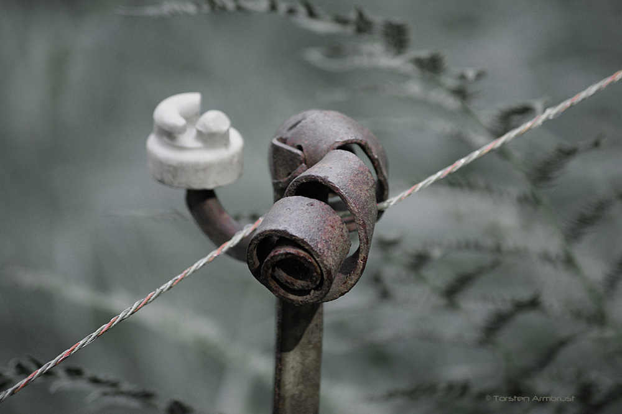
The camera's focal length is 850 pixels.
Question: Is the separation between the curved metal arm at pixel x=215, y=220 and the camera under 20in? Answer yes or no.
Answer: yes

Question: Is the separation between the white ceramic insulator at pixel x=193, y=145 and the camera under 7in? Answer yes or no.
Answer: no

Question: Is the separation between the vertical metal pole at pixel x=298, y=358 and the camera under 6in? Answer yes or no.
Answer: no

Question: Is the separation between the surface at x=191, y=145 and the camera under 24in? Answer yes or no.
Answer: yes

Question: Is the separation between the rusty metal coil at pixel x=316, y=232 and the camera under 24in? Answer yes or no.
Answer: yes

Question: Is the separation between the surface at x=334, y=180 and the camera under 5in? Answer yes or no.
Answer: no

